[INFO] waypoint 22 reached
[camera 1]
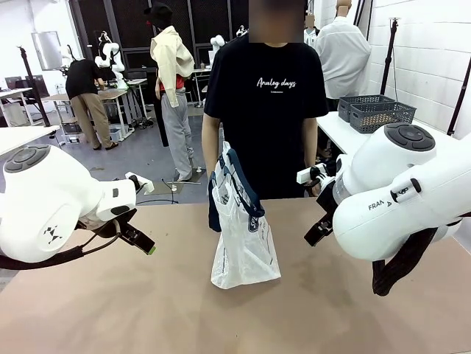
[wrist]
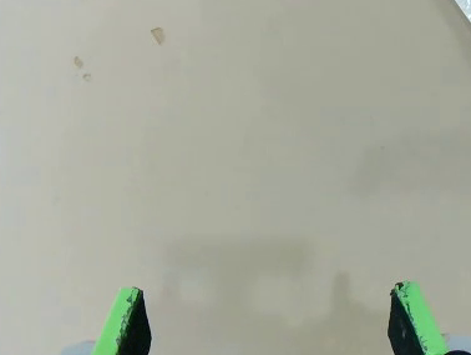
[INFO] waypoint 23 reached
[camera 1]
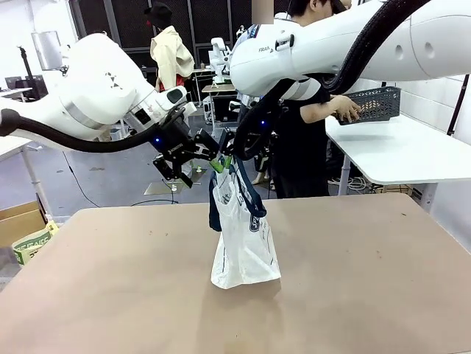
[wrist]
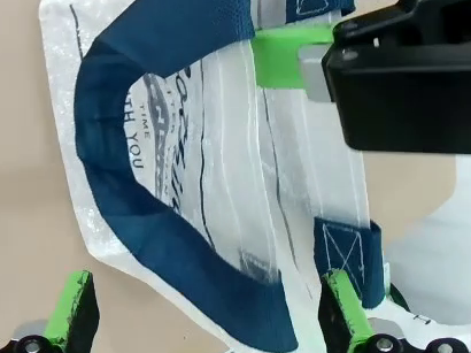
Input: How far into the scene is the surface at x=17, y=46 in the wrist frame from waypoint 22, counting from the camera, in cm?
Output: Depth: 31.1 cm.
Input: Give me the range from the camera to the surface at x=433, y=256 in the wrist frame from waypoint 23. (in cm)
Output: 132.1 cm, roughly.
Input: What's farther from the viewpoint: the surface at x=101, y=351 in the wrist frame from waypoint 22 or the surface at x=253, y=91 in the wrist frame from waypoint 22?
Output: The surface at x=253, y=91 in the wrist frame from waypoint 22, by depth.
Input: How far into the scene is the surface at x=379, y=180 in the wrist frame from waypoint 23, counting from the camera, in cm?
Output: I'd say 59.8 cm.
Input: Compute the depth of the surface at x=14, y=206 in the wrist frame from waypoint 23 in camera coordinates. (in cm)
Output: Approximately 33.6 cm.
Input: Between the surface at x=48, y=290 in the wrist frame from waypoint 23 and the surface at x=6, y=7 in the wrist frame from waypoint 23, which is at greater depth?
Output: The surface at x=48, y=290 in the wrist frame from waypoint 23 sits farther back.
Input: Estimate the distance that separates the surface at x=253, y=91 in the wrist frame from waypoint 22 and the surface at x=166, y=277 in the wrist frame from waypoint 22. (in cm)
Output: roughly 12.5 cm
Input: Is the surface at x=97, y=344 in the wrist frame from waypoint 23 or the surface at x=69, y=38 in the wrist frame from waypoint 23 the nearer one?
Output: The surface at x=69, y=38 in the wrist frame from waypoint 23, I think.
